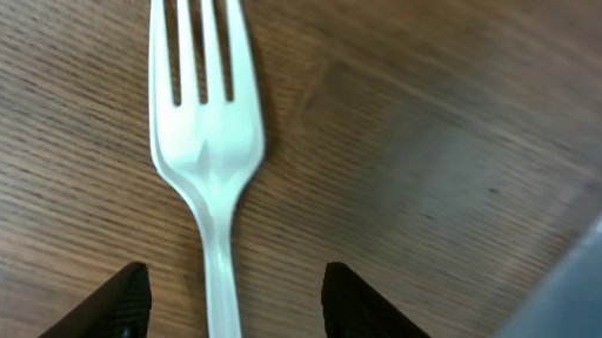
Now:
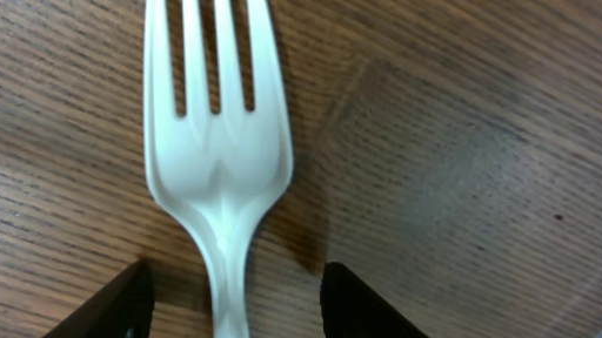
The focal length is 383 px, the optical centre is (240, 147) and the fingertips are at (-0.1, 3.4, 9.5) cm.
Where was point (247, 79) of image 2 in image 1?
[228, 76]
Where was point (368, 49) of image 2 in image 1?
[327, 53]
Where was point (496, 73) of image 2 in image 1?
[433, 71]
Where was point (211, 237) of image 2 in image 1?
[203, 207]
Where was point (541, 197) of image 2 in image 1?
[477, 174]
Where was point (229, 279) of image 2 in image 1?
[218, 242]
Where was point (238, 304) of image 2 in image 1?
[226, 265]
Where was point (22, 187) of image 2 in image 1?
[50, 165]
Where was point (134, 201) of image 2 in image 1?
[140, 176]
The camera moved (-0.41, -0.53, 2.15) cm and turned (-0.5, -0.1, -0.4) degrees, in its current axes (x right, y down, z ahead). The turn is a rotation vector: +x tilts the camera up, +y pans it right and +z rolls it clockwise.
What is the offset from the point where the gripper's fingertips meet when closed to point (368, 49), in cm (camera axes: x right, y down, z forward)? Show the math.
Same point in image 1: (327, 53)
Lens distortion: small
With the camera's turn undone = (327, 53) rotated by (0.5, 0.1, 0.4) degrees = (329, 50)
Shift in x = 329 - 368 = -39 px
Pixels from centre = 329 - 240 = 89 px
Depth = (focal length · move right - pixels from centre · move ahead) / shift = (383 · (-0.41) - 89 · 2.15) / (-39) = (-157.03 - 191.35) / (-39) = -348.38 / (-39) = 8.9 cm
Right of the camera = (x - centre x) · depth / focal length = (368 - 240) · 8.9 / 383 = 3.0 cm
Down from the camera = (y - centre y) · depth / focal length = (49 - 147) · 8.9 / 383 = -2.3 cm
From the fingertips = (right, down, depth) - fingertips = (3.0, -2.3, 8.9) - (-0.1, 3.4, 9.5) = (3.1, -5.7, -0.6) cm
Between the fingers? no
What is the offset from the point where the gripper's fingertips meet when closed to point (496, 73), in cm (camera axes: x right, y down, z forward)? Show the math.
Same point in image 1: (433, 71)
Lens distortion: small
With the camera's turn undone = (433, 71) rotated by (0.5, 0.1, 0.4) degrees = (435, 69)
Shift in x = 435 - 496 = -61 px
Pixels from centre = 435 - 240 = 195 px
Depth = (focal length · move right - pixels from centre · move ahead) / shift = (383 · (-0.41) - 195 · 2.15) / (-61) = (-157.03 - 419.25) / (-61) = -576.28 / (-61) = 9.4 cm
Right of the camera = (x - centre x) · depth / focal length = (496 - 240) · 9.4 / 383 = 6.3 cm
Down from the camera = (y - centre y) · depth / focal length = (73 - 147) · 9.4 / 383 = -1.8 cm
From the fingertips = (right, down, depth) - fingertips = (6.3, -1.8, 9.4) - (-0.1, 3.4, 9.5) = (6.4, -5.2, -0.1) cm
Between the fingers? no
